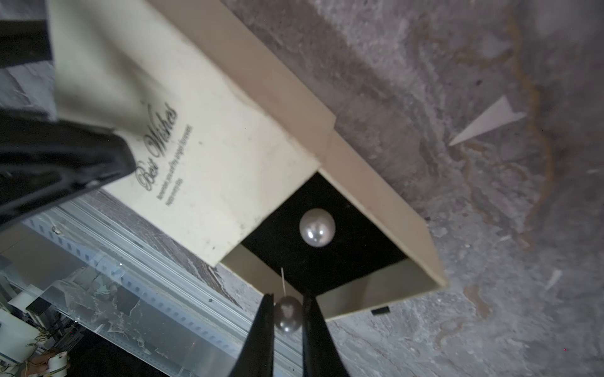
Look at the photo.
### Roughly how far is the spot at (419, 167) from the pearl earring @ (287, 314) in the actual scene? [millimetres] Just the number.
77

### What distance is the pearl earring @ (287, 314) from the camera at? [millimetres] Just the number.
84

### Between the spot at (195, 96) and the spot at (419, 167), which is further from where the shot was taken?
spot at (419, 167)

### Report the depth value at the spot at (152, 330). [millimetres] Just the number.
344

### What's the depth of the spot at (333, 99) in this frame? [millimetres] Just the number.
81

